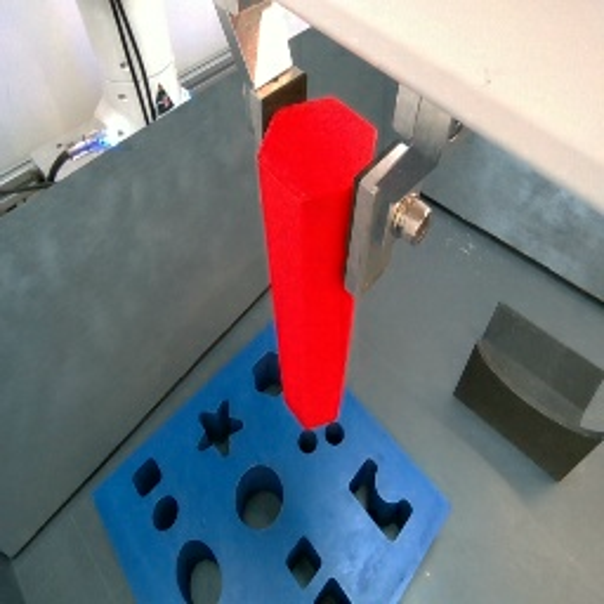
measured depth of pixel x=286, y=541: 30.9 centimetres
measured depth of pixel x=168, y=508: 33.7 centimetres
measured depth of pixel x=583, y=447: 34.0 centimetres
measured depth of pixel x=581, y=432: 33.6 centimetres
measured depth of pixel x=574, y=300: 50.0 centimetres
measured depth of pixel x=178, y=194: 44.4 centimetres
